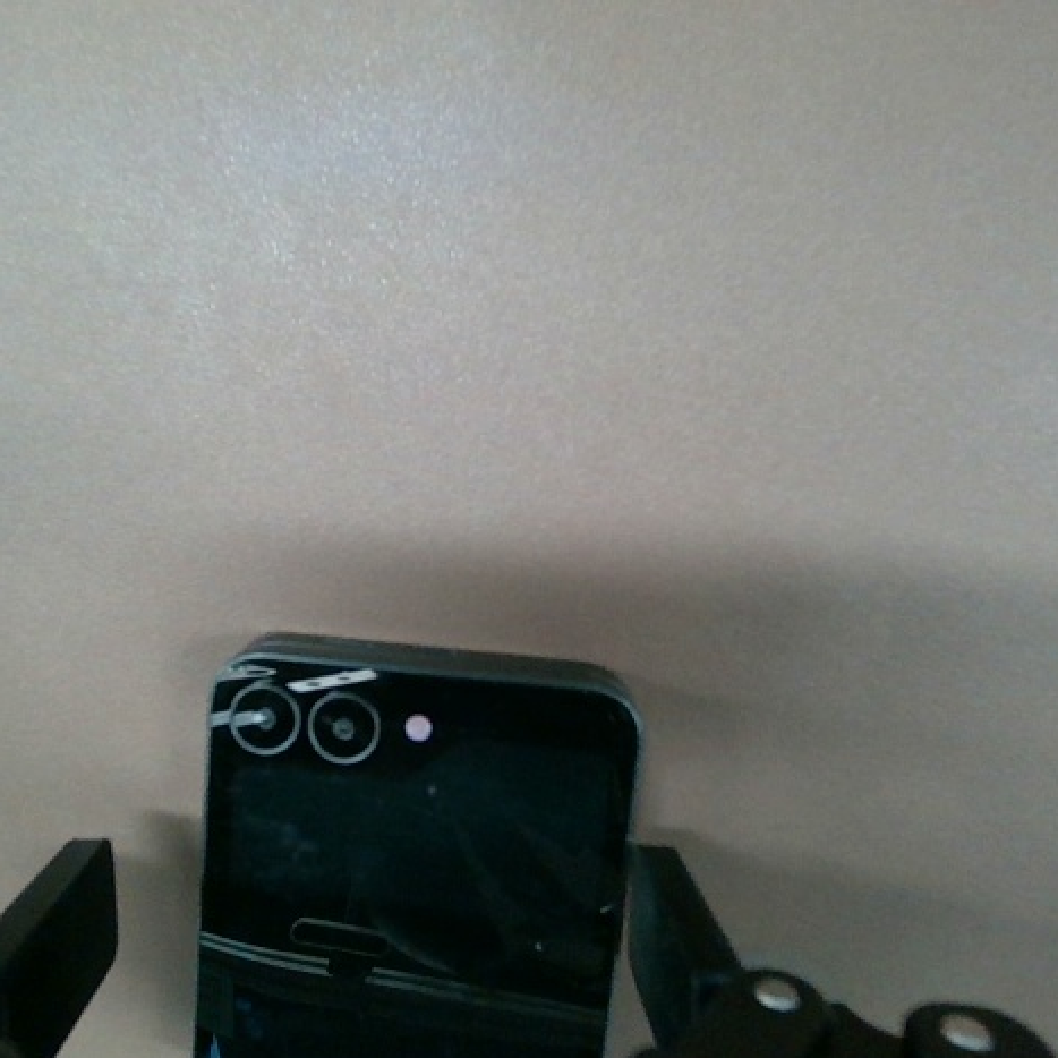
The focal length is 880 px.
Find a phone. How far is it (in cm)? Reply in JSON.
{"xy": [420, 805], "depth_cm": 14.1}
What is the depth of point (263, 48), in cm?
14.5
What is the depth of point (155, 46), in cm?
14.7
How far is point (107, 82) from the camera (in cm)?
14.9
